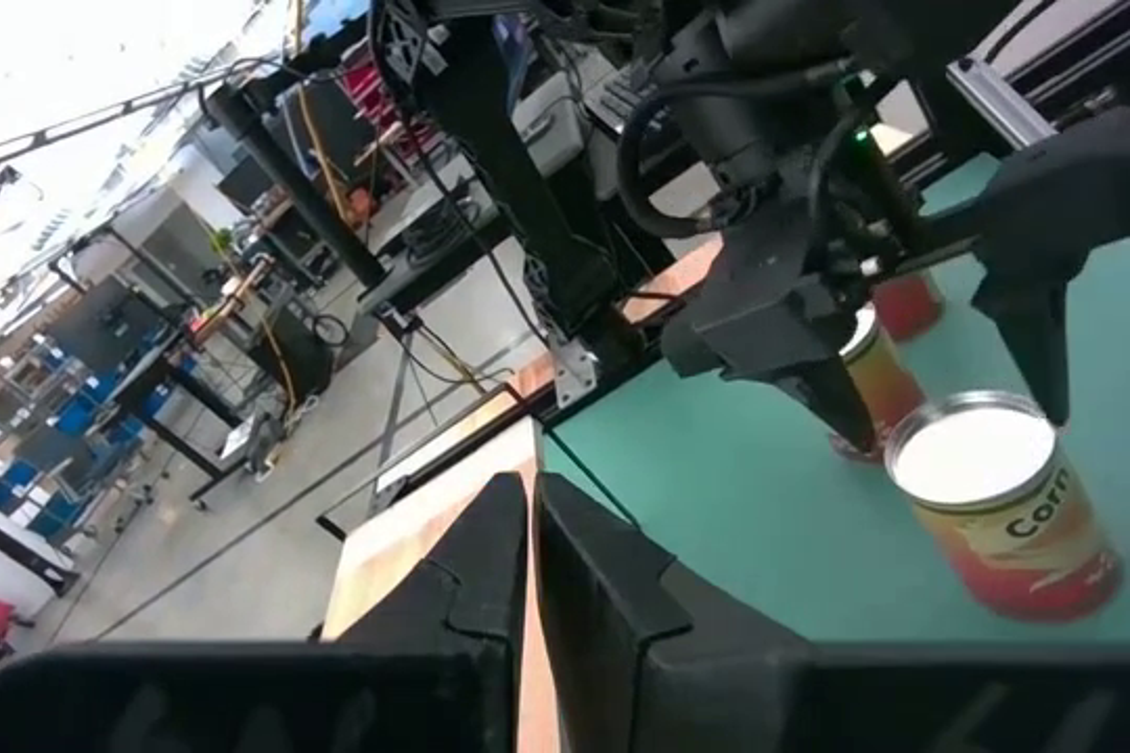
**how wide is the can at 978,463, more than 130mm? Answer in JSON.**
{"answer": false}

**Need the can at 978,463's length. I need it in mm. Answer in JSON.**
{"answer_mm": 113}

